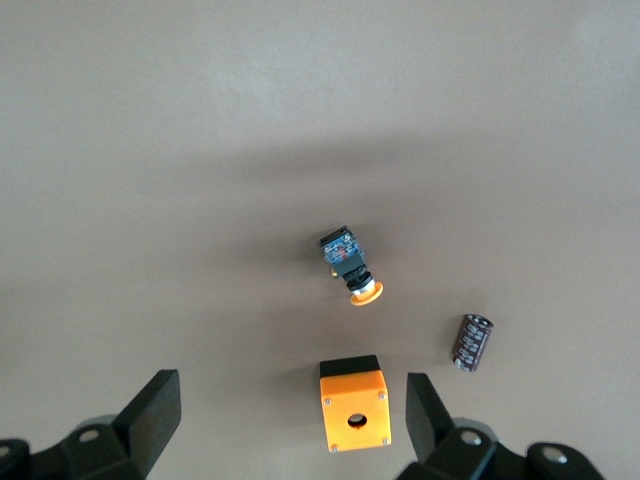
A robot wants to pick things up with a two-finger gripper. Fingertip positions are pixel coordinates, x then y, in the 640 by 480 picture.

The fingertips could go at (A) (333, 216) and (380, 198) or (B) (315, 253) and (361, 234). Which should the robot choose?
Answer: B

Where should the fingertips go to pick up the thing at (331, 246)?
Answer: [[329, 275], [371, 253]]

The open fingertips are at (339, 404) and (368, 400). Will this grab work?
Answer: No

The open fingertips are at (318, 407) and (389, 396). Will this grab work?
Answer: Yes

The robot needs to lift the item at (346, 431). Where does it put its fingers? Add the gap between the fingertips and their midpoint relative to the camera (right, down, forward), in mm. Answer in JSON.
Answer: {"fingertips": [[315, 407], [391, 397]], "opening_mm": 90, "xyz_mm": [37, 190, 453]}

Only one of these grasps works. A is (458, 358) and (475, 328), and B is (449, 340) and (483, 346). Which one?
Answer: B

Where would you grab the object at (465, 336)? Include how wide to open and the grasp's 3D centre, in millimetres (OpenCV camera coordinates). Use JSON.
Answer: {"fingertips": [[443, 332], [491, 347]], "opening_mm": 65, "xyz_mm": [175, 119, 464]}

